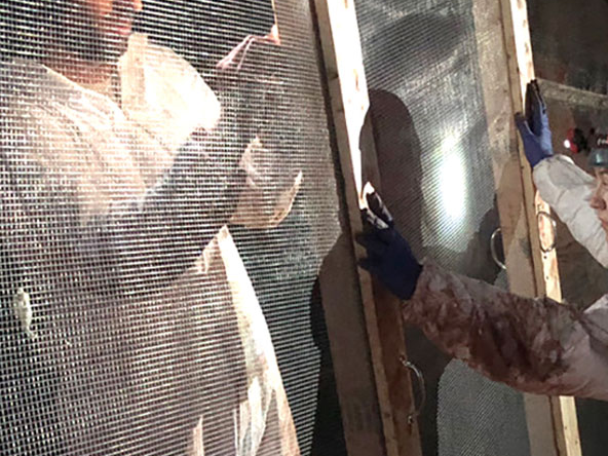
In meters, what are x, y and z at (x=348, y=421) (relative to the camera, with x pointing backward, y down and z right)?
(-1.56, 0.36, 0.09)

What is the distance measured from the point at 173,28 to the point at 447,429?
46.1 inches

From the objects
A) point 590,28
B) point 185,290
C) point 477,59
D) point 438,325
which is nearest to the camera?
point 185,290

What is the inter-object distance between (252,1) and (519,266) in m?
1.13

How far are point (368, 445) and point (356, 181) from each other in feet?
1.61

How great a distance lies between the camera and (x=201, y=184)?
1.35 m

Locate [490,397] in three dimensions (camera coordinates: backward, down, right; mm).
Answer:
(-2139, 444, 486)

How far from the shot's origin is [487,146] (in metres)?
2.21

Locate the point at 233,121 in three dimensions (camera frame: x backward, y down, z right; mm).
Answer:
(-1389, -167, -105)

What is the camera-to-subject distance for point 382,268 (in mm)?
1539

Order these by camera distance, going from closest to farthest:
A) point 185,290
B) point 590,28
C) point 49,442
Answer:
point 49,442 → point 185,290 → point 590,28

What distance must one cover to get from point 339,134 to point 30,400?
719 mm

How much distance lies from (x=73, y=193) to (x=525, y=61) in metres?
1.44

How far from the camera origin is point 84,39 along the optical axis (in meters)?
1.20

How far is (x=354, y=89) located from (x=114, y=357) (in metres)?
0.68

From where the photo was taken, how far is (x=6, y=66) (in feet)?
3.68

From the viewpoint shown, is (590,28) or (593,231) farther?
(590,28)

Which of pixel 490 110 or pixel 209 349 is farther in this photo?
pixel 490 110

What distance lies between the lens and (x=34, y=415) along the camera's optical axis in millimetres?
1096

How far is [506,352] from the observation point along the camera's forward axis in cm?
162

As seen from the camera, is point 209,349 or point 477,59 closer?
point 209,349

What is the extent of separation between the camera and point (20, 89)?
1130 millimetres

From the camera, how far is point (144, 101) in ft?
4.15
